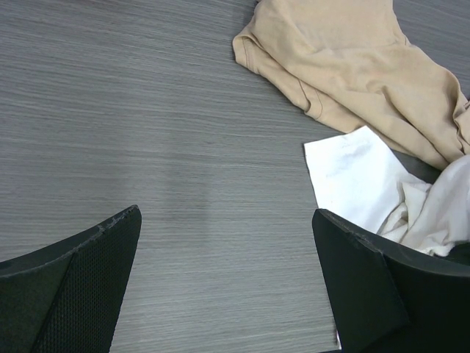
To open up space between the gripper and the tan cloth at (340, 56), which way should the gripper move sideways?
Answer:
Left.
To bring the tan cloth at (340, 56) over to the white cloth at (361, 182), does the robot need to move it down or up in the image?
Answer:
Down.
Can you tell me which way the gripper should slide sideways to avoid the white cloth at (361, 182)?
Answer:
Left.
